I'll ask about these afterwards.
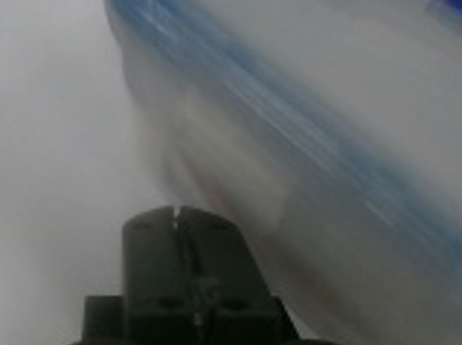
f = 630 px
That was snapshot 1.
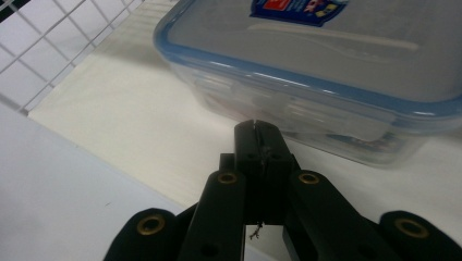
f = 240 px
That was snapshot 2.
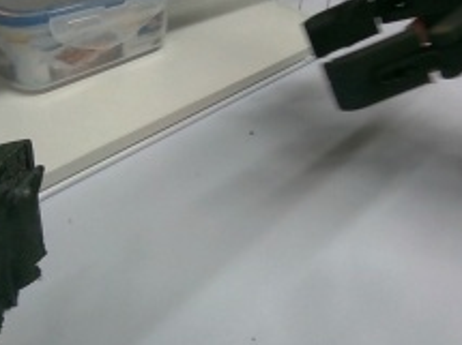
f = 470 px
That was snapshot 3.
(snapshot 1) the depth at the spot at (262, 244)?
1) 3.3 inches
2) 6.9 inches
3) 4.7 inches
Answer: 3
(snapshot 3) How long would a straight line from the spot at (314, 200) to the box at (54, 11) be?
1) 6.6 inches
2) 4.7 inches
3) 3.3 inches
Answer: 1
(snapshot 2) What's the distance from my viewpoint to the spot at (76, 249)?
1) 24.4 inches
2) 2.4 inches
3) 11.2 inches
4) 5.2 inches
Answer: 4
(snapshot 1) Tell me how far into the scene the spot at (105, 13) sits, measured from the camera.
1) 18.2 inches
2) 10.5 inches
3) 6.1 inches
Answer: 3
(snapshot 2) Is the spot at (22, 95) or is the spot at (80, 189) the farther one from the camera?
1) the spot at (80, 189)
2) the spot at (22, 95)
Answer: 2
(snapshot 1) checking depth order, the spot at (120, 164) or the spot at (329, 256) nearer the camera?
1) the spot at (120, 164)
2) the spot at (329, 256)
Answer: 2
